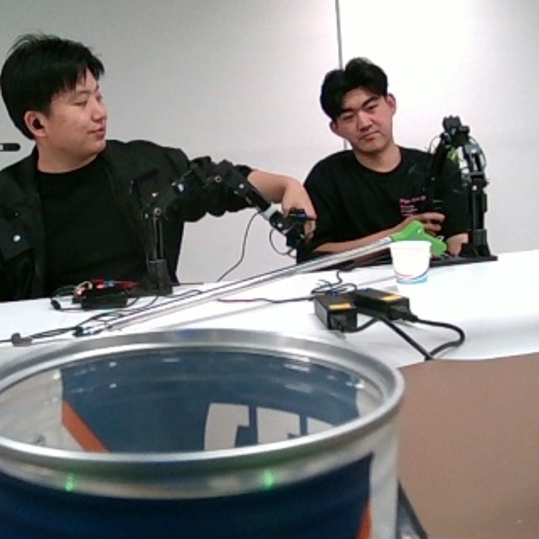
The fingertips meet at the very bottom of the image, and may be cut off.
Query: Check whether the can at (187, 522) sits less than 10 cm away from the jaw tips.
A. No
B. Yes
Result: B
